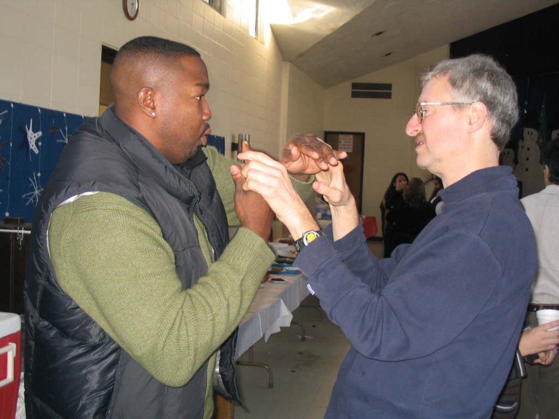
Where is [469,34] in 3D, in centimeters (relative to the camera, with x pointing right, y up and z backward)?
(417, 384, -944)

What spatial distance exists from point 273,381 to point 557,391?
2.06 m

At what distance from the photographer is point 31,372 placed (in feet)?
3.29

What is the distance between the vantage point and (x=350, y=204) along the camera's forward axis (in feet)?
4.47

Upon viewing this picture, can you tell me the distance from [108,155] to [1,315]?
41cm

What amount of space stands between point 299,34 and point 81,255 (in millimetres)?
6902

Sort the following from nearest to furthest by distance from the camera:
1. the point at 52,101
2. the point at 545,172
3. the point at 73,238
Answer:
the point at 73,238
the point at 545,172
the point at 52,101

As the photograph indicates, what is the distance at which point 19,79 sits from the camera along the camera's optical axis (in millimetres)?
2723

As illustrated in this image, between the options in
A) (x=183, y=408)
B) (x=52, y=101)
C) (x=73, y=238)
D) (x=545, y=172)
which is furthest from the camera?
(x=52, y=101)

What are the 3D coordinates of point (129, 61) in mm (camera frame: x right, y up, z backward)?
(-384, 379, -1100)

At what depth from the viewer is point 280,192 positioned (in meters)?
1.02

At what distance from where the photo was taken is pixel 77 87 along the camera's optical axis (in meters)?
3.17

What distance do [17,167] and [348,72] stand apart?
8.60m

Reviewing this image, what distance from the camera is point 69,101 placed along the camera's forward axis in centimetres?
312

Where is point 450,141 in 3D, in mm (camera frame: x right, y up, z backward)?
(436, 174, -1100)

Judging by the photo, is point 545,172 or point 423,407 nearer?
point 423,407

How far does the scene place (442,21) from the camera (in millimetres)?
8422

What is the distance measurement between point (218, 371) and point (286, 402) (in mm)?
2134

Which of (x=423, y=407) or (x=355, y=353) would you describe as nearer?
(x=423, y=407)

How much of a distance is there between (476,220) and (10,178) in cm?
280

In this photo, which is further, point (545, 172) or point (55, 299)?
point (545, 172)

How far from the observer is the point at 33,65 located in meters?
2.80

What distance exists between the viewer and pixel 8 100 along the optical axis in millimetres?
2652
